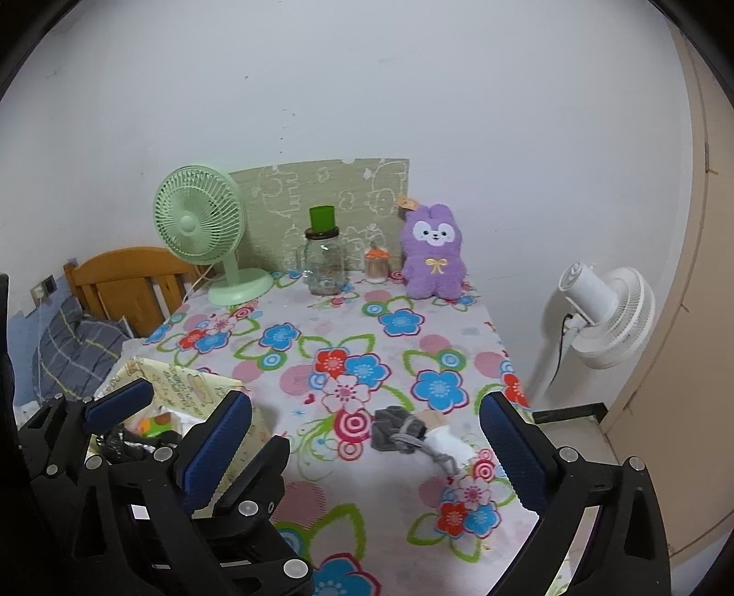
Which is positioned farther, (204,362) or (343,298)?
(343,298)

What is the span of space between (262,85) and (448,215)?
0.554 metres

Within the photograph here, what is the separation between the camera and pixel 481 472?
0.255m

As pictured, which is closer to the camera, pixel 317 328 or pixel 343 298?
pixel 317 328

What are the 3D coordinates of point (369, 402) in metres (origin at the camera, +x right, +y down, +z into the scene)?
(0.007, 0.114, 0.353)

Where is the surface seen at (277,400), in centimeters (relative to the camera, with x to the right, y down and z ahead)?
(-11.8, 11.7, 35.7)

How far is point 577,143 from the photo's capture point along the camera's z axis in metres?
0.470

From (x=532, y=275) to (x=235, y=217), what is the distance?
74.6 cm

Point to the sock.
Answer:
[399, 429]

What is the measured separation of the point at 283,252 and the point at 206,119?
1.450 ft

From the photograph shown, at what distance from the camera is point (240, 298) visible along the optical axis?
59.5cm

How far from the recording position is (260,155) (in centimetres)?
57.8

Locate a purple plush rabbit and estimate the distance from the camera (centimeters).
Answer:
(434, 252), 55.4 centimeters

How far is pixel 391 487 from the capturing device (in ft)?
0.826

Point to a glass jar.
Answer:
[325,266]

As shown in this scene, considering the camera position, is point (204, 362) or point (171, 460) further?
point (204, 362)

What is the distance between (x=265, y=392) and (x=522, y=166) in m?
0.720

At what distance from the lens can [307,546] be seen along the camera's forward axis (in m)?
0.195

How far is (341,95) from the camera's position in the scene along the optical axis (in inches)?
19.43

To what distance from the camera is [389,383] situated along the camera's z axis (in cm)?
38.3
